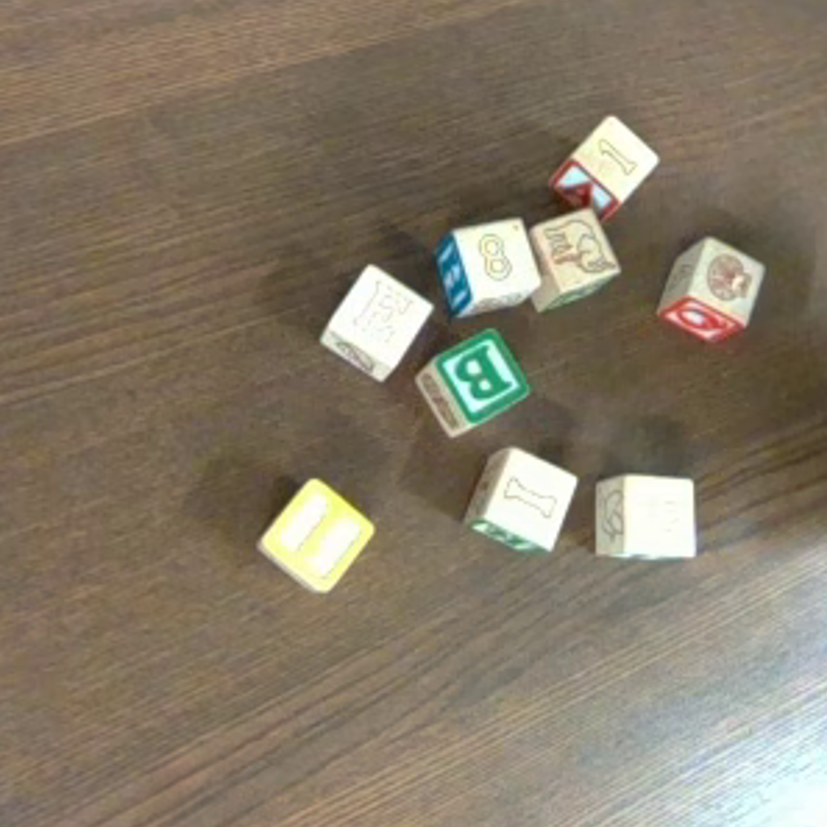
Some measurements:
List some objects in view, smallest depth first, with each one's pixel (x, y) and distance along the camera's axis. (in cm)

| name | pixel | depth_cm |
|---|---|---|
| wooden alphabet block | [318, 536] | 32.1 |
| wooden alphabet block | [522, 499] | 34.2 |
| wooden alphabet block | [380, 316] | 34.8 |
| wooden alphabet block | [477, 380] | 35.0 |
| wooden alphabet block | [636, 516] | 35.1 |
| wooden alphabet block | [491, 265] | 36.3 |
| wooden alphabet block | [575, 254] | 37.3 |
| wooden alphabet block | [711, 290] | 38.4 |
| wooden alphabet block | [613, 160] | 38.9 |

